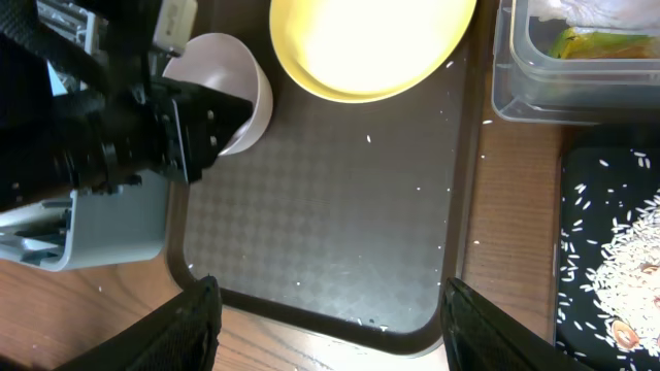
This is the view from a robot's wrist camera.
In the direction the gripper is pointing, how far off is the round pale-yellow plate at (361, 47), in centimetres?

Around 26.0 cm

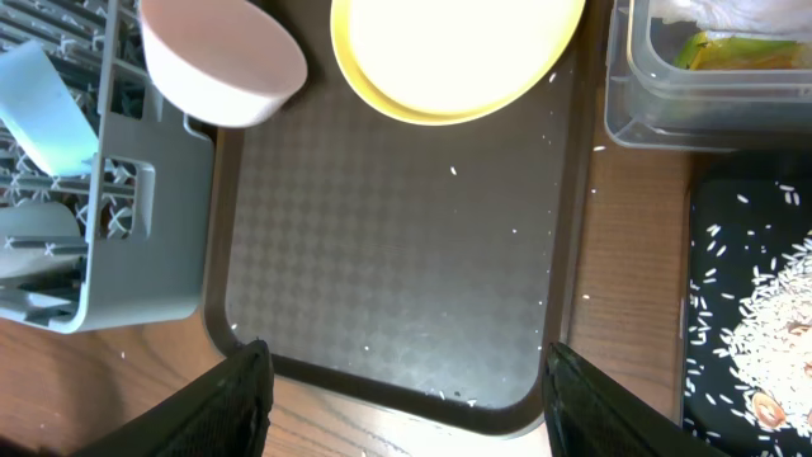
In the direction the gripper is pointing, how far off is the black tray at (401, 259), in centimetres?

Around 20.5 cm

